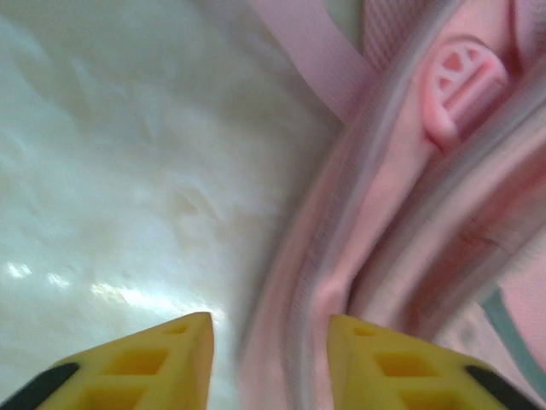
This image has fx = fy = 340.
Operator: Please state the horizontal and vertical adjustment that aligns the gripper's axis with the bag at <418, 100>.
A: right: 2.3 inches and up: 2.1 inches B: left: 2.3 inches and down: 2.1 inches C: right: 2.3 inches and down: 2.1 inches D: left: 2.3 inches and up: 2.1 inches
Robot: A: right: 2.3 inches and up: 2.1 inches
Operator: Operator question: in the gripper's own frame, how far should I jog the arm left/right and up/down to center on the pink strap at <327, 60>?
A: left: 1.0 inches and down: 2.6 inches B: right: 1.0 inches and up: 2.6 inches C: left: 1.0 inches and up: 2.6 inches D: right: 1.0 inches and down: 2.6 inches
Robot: B: right: 1.0 inches and up: 2.6 inches
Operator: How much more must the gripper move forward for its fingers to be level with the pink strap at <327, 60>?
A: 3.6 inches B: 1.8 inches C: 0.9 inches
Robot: A: 3.6 inches
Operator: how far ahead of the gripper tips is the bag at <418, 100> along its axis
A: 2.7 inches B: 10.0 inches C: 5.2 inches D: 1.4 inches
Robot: A: 2.7 inches
